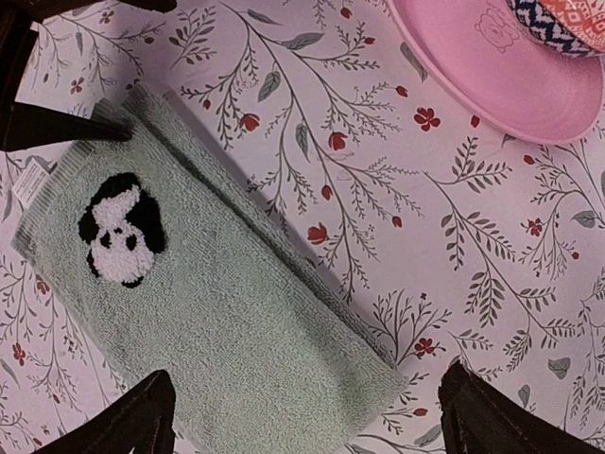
Estimate the position of the thick lip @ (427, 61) with respect to the gripper's fingertips: three numbers x, y, z in millimetres, camera axes x right, y down, z forward.
Answer:
(68, -144, 64)
where's the black-and-white panda motif relative to the fingertips? xyz in millimetres, axes x right, y down, z forward
Answer:
(-106, -54, 70)
